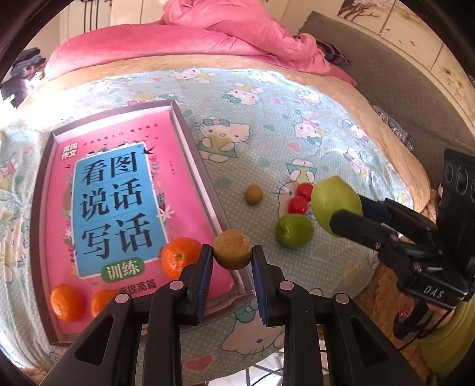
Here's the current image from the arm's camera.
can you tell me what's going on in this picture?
black robot grippers are over a patterned bedsheet, with round fruit-like items scattered around and an open pink-lined box holding a blue-covered book and some orange ones.
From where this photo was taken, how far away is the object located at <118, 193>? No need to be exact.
19 cm.
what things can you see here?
an open box, a blue-covered book, round fruit-like items, a patterned sheet, pink fabric, black grippers
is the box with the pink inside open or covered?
it's open at the top, so you can see what's inside.
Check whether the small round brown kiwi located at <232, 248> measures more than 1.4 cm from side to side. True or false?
True.
